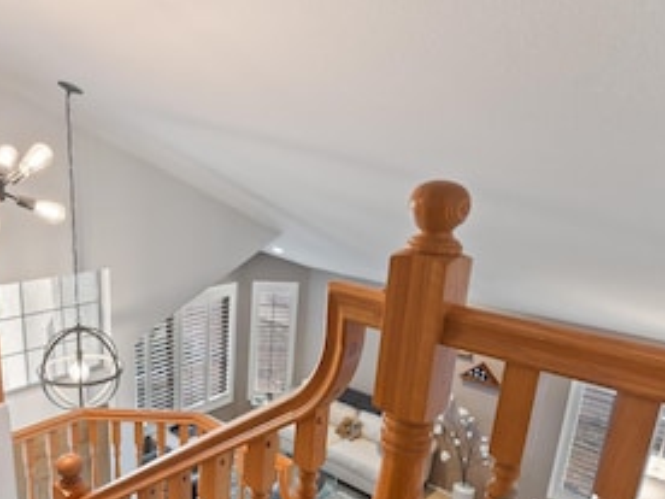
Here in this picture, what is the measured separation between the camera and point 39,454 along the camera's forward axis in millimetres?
4023

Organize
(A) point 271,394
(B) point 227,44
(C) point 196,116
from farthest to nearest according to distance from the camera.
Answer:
(A) point 271,394
(C) point 196,116
(B) point 227,44

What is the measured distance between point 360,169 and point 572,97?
4.27ft

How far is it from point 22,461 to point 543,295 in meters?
3.89

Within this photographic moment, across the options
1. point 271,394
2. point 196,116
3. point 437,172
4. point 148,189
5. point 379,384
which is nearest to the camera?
point 379,384

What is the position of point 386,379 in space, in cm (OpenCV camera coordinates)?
(7, 20, 90)

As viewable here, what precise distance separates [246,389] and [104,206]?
4601 millimetres

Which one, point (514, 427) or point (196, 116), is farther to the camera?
point (196, 116)

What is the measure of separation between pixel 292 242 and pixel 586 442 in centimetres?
370

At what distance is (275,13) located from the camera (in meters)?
1.96

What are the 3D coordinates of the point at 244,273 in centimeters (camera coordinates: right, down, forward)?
(-134, 39, 837)

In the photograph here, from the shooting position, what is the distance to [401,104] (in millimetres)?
2206

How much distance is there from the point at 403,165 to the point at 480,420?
5.13 meters

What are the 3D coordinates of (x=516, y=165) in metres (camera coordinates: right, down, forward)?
(0.62, -0.28, 2.37)

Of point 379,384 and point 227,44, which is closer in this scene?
point 379,384

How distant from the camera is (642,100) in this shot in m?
1.74

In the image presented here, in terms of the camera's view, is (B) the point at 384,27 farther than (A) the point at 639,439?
Yes

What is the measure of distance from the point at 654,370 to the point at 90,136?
4803mm

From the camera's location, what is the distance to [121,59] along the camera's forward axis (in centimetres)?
280

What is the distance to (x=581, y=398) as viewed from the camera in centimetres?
651

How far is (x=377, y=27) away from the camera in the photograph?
1.85 meters

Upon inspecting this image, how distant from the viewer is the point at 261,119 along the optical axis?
2866 mm

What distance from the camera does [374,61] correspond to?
6.57 feet
